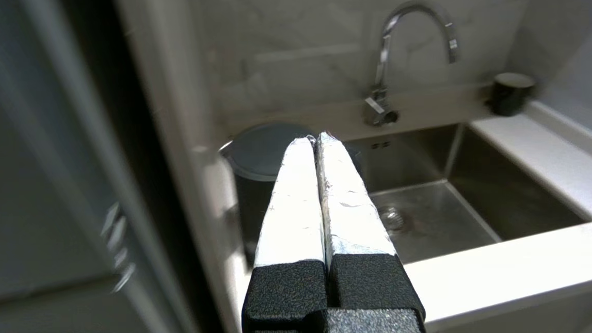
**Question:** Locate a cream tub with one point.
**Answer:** I don't see a cream tub.

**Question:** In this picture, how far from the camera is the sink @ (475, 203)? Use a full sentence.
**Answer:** The depth of the sink @ (475, 203) is 0.957 meters.

